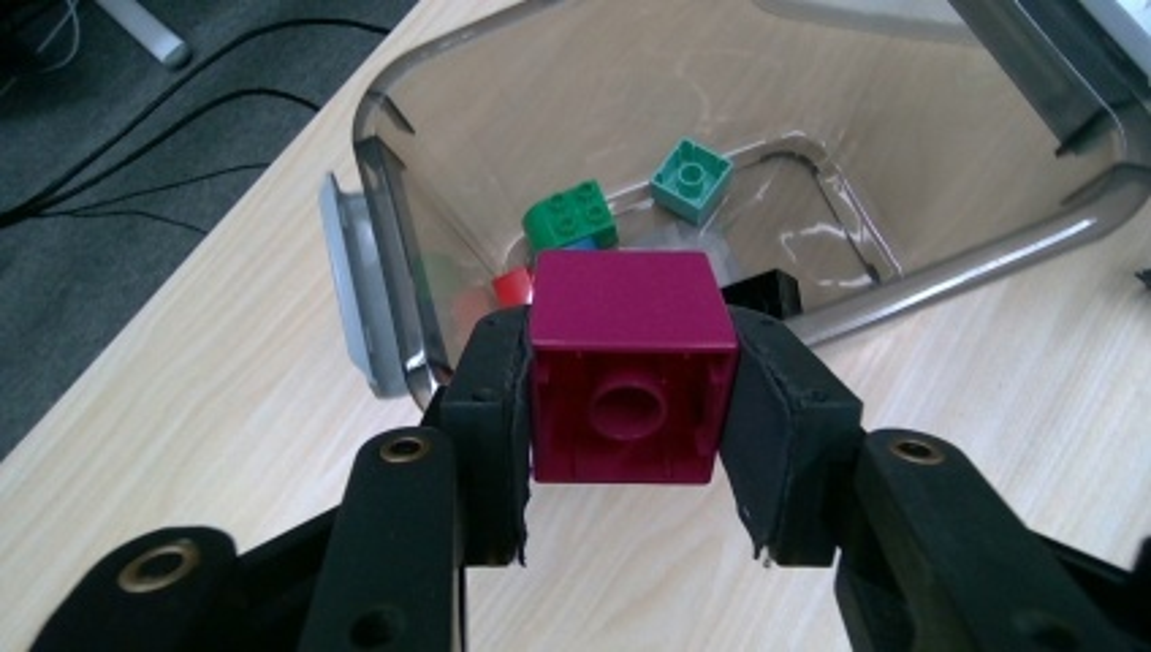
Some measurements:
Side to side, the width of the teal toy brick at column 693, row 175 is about 1.4 inches.
